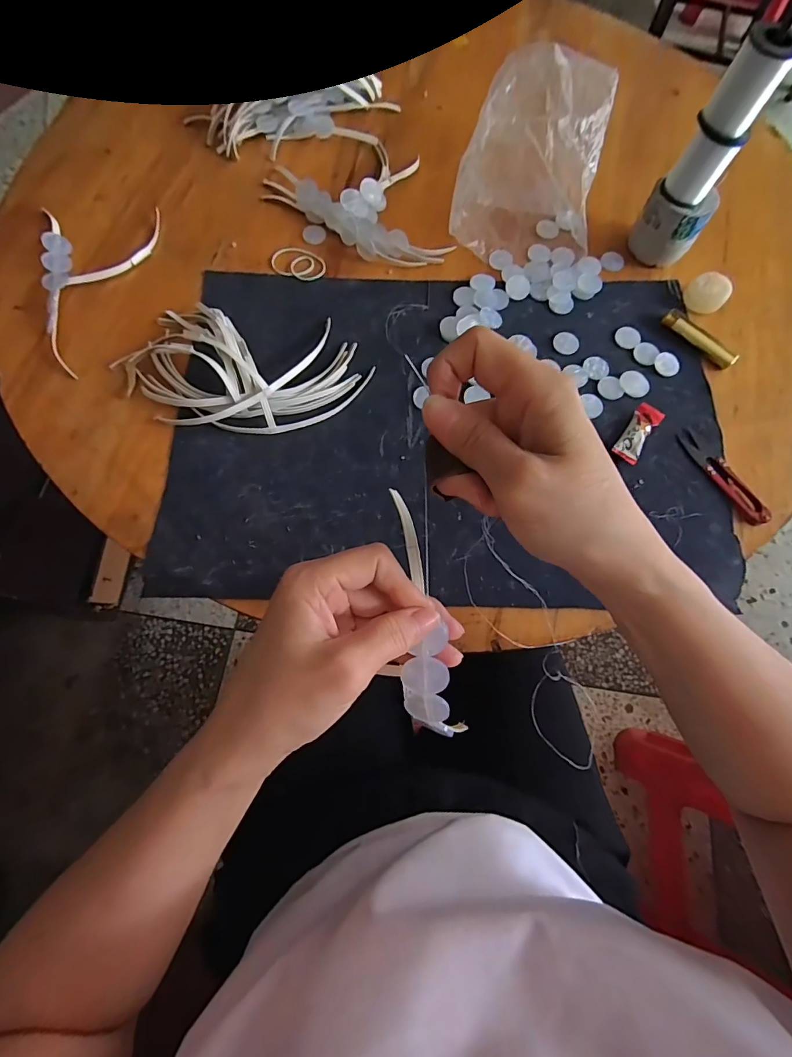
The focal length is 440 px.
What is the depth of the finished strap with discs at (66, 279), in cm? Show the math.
Edges: (157, 209), (72, 378)
Real span ≈ 19.4 cm
Span in pixels = √((157 − 72)² + (378 − 209)²) = 189 px
Distance = focal length × real span ÷ span in pixels = 440 × 19.4 ÷ 189 = 45.2 cm
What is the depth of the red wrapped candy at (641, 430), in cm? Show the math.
Edges: (654, 407), (621, 460)
Real span ≈ 5.9 cm
Span in pixels = √((654 − 621)² + (460 − 407)²) = 62 px
Distance = focal length × real span ÷ span in pixels = 440 × 5.9 ÷ 62 = 41.9 cm
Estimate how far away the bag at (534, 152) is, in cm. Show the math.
Edges: (555, 43), (516, 262)
Real span ≈ 24.1 cm
Span in pixels = √((555 − 516)² + (262 − 43)²) = 222 px
Distance = focal length × real span ÷ span in pixels = 440 × 24.1 ÷ 222 = 47.8 cm
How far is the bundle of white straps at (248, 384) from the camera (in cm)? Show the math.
Edges: (119, 359), (367, 386)
Real span ≈ 23.2 cm
Span in pixels = √((367 − 119)² + (386 − 359)²) = 249 px
Distance = focal length × real span ÷ span in pixels = 440 × 23.2 ÷ 249 = 41.0 cm
